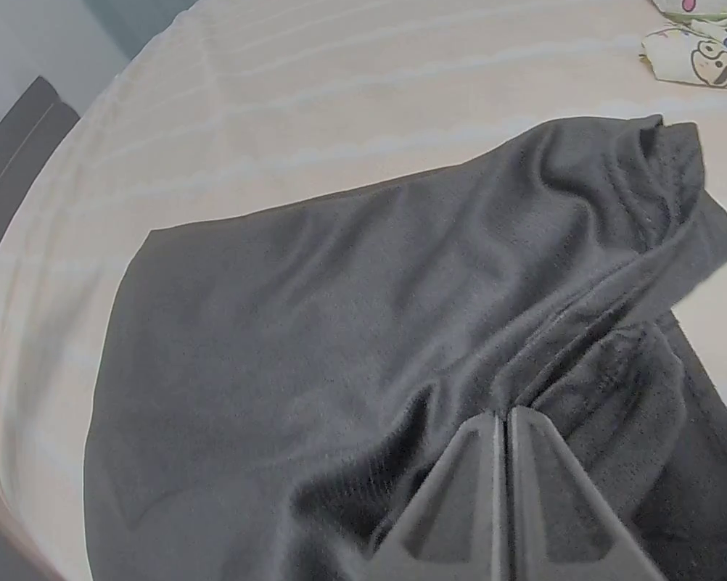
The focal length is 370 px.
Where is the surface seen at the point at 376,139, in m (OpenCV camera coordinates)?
(0.005, -0.093, 0.227)

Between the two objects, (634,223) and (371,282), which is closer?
(634,223)

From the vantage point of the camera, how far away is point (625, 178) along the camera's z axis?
0.115 metres

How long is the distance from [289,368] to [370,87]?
205mm

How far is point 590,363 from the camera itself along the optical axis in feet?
0.342

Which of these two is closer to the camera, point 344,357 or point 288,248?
point 344,357

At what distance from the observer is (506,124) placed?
0.610 feet

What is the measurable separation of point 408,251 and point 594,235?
0.075 m

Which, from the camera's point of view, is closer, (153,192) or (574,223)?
(574,223)

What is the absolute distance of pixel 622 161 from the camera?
0.118 meters

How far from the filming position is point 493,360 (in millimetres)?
118

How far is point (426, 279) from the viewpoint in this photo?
146 mm

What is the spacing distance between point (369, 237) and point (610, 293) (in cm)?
10.3

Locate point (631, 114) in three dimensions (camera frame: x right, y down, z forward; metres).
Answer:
(0.138, -0.092, 0.150)

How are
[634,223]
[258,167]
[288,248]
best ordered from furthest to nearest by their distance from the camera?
1. [258,167]
2. [288,248]
3. [634,223]

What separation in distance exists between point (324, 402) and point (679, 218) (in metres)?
0.154

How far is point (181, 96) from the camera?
1.407 feet

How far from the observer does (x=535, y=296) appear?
0.395ft

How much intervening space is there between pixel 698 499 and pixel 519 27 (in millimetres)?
305

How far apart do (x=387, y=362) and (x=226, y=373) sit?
0.083 meters

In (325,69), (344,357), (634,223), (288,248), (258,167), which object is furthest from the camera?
(325,69)

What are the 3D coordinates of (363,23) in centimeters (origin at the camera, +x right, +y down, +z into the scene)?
(-1.6, -25.8, 32.4)

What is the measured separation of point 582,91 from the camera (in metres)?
0.171
